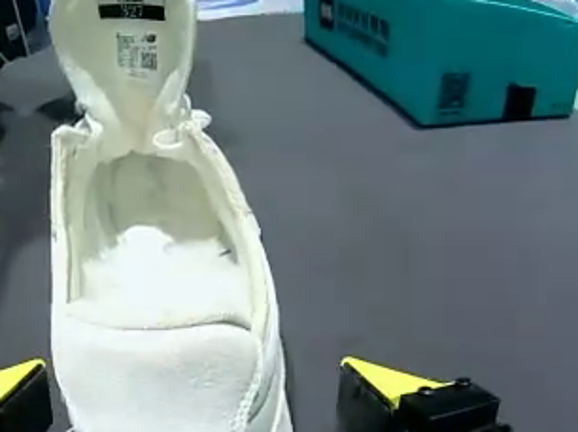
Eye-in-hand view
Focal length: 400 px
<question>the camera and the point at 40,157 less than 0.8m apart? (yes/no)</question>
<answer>yes</answer>
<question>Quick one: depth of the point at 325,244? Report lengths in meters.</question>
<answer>0.264</answer>
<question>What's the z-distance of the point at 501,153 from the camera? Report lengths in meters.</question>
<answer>0.369</answer>
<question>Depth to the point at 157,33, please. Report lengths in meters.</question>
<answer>0.168</answer>
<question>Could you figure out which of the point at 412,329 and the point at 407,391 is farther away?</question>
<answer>point at 412,329</answer>
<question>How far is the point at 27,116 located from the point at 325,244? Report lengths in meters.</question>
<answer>0.439</answer>
